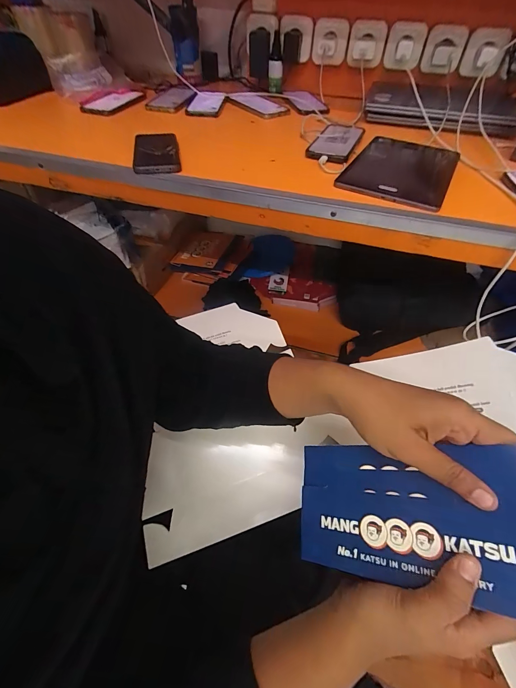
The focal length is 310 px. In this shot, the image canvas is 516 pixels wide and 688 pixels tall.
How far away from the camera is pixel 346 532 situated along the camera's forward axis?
25.2 centimetres

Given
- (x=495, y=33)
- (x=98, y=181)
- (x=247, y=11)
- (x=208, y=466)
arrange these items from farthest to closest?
(x=247, y=11), (x=495, y=33), (x=98, y=181), (x=208, y=466)

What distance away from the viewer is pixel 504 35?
26.18 inches

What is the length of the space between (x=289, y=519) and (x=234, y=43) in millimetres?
1158

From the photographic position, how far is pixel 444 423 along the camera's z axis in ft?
0.69

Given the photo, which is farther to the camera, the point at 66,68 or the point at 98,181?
the point at 66,68

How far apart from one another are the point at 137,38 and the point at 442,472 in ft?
4.30

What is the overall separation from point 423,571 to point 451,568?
25mm

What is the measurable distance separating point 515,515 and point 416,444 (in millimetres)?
66

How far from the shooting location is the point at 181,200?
516mm

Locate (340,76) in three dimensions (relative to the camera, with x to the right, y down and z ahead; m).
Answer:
(0.217, -0.706, 0.810)

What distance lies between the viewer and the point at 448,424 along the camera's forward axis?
8.24 inches

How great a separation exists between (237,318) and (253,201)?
198 mm

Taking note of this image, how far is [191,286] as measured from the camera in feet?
3.81

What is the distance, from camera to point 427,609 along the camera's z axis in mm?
194

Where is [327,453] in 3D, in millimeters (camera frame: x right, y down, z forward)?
(65, 102, 286)

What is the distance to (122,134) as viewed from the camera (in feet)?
2.90

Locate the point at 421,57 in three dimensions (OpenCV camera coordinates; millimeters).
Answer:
(389, -683, 733)

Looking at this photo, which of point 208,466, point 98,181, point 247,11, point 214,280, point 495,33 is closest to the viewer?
point 208,466

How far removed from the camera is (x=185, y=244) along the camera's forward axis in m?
1.22

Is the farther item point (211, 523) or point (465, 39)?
point (465, 39)

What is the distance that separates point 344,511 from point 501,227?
0.44 meters

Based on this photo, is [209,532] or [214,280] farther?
[214,280]
